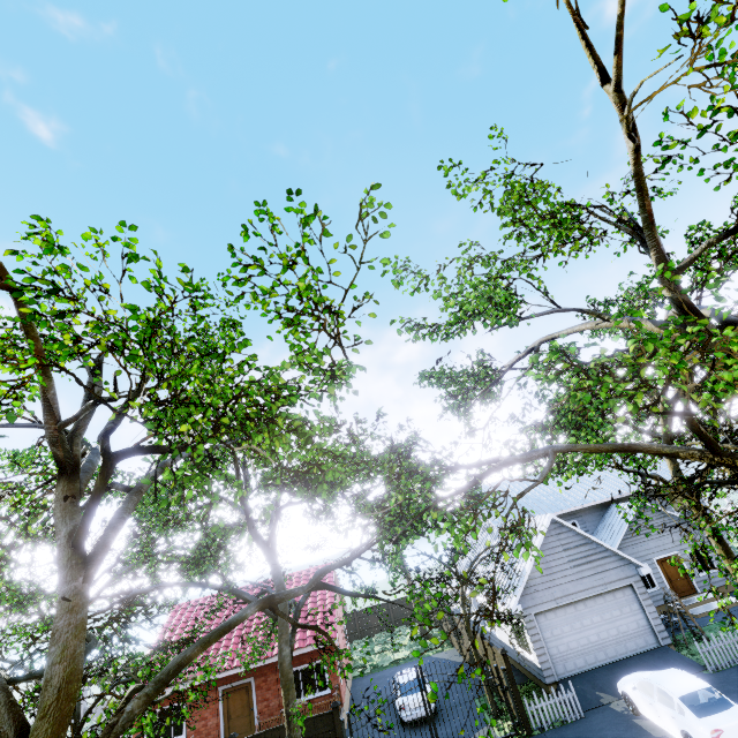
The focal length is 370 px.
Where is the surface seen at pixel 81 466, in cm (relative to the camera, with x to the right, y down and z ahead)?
(-588, 199, 755)

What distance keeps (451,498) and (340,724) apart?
13.5 metres

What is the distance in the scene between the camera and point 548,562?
695 inches

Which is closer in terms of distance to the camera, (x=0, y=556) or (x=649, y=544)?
(x=0, y=556)

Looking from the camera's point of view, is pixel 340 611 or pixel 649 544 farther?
pixel 340 611

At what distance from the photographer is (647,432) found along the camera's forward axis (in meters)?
15.9

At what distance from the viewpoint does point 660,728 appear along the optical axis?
1215 cm

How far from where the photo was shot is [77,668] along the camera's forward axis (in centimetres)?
496

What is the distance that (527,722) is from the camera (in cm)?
1362

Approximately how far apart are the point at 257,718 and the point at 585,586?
15997 mm

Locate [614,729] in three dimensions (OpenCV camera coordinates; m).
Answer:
(8.41, 12.37, 12.66)

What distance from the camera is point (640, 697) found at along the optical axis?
12.5m

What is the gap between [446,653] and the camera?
79.4 ft

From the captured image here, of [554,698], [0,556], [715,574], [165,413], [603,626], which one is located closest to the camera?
[165,413]

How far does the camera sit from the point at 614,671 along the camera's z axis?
1536 centimetres

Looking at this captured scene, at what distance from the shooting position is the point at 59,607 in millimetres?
5211

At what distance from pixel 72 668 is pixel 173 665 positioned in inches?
51.7

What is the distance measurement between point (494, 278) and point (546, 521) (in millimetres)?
14558

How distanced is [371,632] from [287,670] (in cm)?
2959

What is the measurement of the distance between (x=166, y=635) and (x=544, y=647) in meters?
20.3

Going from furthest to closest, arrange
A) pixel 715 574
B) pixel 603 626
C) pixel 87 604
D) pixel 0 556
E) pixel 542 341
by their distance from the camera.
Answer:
pixel 715 574 > pixel 603 626 > pixel 542 341 > pixel 0 556 > pixel 87 604

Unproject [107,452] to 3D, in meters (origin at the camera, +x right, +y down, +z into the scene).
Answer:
(-4.07, 1.30, 5.75)

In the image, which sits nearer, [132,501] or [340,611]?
[132,501]
